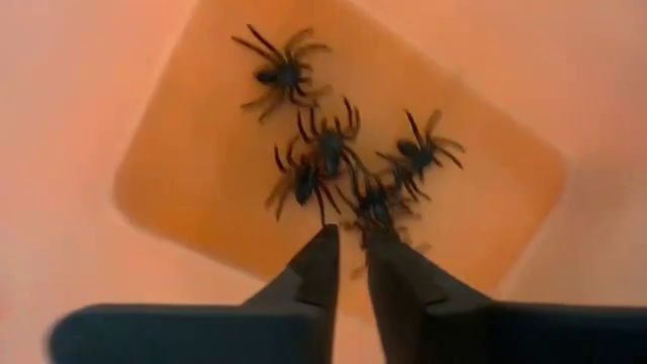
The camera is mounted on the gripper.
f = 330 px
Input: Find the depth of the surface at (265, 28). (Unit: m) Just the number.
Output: 0.110
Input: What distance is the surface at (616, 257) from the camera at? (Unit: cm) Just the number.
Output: 15.8
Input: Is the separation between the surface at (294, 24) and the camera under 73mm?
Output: No
